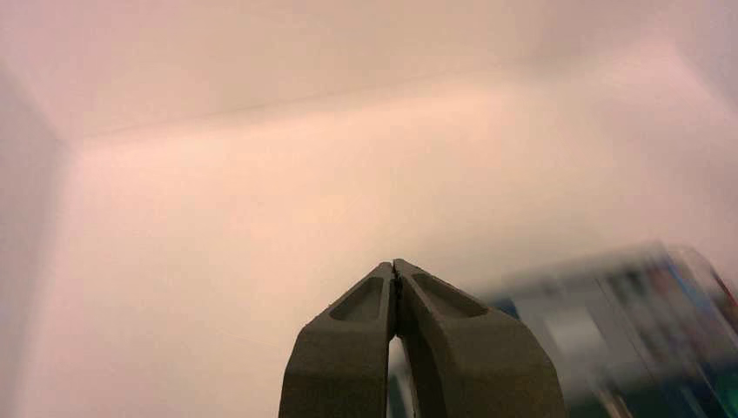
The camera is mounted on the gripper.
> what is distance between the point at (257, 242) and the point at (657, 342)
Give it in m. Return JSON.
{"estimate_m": 0.472}
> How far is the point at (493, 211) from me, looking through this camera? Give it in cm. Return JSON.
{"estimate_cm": 54.5}
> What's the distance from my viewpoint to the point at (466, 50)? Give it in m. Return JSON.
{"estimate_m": 0.643}
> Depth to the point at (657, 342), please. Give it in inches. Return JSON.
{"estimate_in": 14.9}
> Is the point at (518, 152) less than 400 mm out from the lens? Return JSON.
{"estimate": false}
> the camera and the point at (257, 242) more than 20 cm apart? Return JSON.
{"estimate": true}
